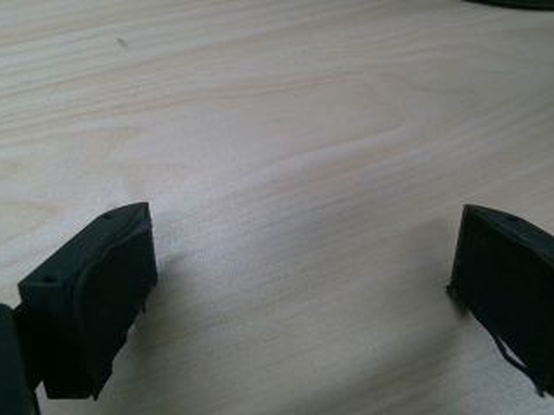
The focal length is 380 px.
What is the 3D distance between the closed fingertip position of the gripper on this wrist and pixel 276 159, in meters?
0.027

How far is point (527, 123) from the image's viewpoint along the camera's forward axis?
0.131 metres

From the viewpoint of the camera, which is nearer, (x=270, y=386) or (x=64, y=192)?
(x=270, y=386)

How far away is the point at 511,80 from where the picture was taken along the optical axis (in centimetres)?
14.1

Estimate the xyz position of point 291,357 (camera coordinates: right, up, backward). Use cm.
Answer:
(0.4, -3.8, -9.5)

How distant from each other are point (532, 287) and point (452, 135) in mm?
72

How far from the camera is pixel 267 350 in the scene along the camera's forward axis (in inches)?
3.77

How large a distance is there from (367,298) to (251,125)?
69 mm

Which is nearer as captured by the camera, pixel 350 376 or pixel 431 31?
pixel 350 376

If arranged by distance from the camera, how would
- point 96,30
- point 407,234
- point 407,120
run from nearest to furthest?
point 407,234, point 407,120, point 96,30

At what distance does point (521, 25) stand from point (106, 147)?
0.172 metres

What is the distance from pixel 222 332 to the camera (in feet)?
0.320

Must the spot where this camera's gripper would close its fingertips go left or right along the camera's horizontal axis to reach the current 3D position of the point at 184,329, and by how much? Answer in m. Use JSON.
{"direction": "left", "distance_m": 0.033}

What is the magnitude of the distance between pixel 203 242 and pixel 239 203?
0.65 inches

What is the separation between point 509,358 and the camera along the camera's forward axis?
0.095 m

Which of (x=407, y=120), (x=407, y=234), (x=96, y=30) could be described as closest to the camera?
(x=407, y=234)

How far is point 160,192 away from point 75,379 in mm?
64

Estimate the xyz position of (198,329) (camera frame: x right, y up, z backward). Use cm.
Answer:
(-2.1, -3.2, -9.8)

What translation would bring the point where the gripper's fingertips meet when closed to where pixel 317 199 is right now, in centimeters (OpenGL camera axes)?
(0.4, 1.0, -0.3)

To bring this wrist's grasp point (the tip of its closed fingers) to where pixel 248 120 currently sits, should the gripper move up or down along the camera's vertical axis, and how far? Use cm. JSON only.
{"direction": "up", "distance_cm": 3.8}

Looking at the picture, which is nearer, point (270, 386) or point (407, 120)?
point (270, 386)

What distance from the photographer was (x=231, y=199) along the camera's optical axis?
11.6cm

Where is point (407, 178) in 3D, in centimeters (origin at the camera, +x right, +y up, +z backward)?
(4.2, 0.9, -12.0)

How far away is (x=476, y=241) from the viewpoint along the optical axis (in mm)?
83

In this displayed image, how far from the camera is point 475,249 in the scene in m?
0.084

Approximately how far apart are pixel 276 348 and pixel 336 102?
0.086 m

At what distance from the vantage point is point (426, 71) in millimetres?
143
